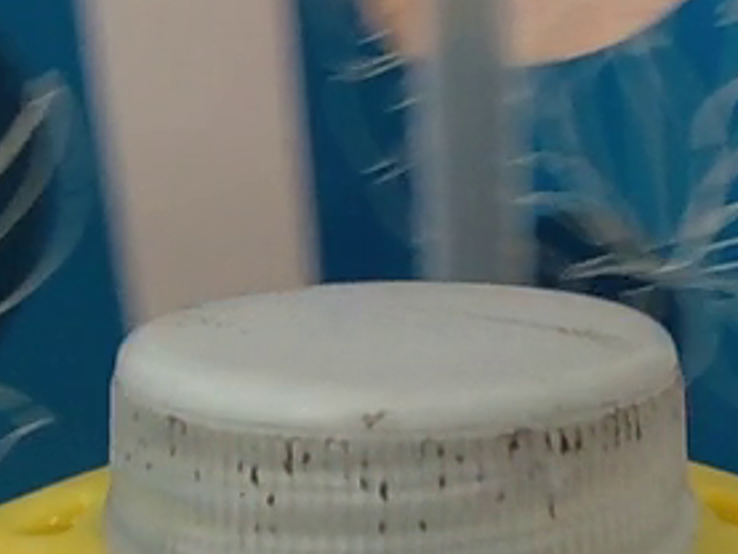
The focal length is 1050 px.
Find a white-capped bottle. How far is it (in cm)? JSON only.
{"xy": [403, 518], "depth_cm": 6.8}
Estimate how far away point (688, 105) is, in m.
0.513
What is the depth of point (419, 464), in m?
0.068
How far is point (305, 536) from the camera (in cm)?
6.8
